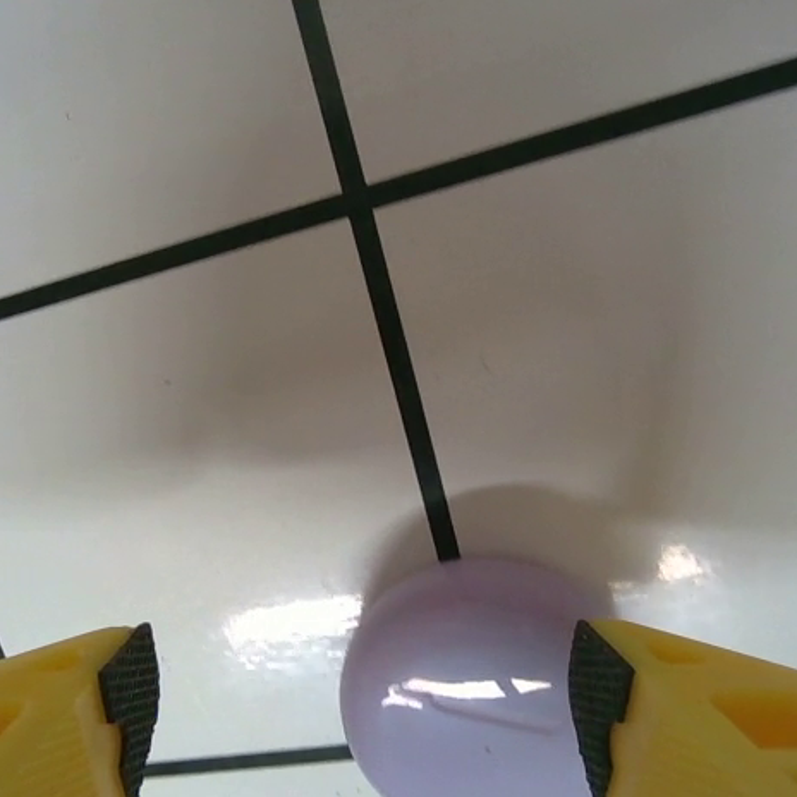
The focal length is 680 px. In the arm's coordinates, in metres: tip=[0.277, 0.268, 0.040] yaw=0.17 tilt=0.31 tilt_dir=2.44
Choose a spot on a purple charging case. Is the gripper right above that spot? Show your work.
Purple charging case: pixel (476, 686)
Spot straight below the gripper: (393, 566)
Offset right in the picture ~ 0.016 m
Offset up in the picture ~ -0.016 m
Picture right, in the arm's axes = (cos(yaw), sin(yaw)) = (cos(0.17), sin(0.17)) = (0.986, 0.169)
Picture up, in the arm's axes = (-sin(yaw), cos(yaw)) = (-0.169, 0.986)
Move = offset right * picture right + offset up * picture up = 0.016 * (0.986, 0.169) + (-0.016) * (-0.169, 0.986) = (0.018, -0.013) m
Goal = tip + move = (0.277, 0.268) + (0.018, -0.013) = (0.295, 0.255) m
Length of the move = sqrt(0.018**2 + (-0.013)**2) = 0.022 m
Lined up (within 0.02 m)? 0.022 >= 0.02, so no
